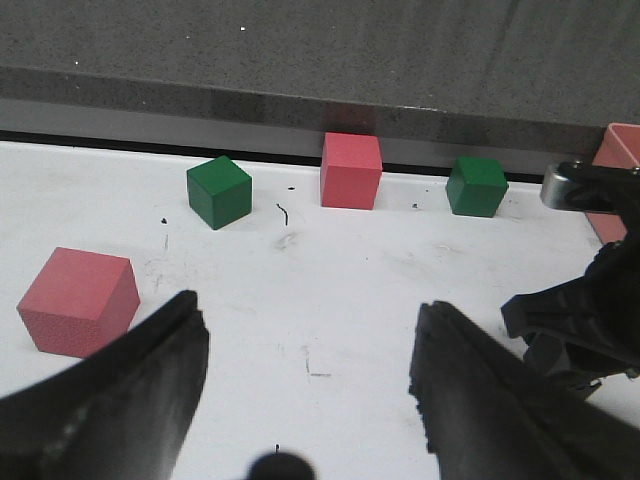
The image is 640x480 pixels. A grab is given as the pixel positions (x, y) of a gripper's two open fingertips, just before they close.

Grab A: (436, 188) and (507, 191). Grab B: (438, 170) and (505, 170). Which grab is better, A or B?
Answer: A

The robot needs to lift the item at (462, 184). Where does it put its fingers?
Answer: [[437, 186], [509, 194]]

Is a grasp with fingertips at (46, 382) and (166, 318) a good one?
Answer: No

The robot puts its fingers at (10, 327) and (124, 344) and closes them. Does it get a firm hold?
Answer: Yes

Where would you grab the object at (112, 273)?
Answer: [[22, 332], [138, 278]]

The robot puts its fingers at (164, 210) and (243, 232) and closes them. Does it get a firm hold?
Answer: No

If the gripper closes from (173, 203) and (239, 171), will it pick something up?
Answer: Yes

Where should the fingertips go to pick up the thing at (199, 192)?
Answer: [[176, 200], [256, 189]]

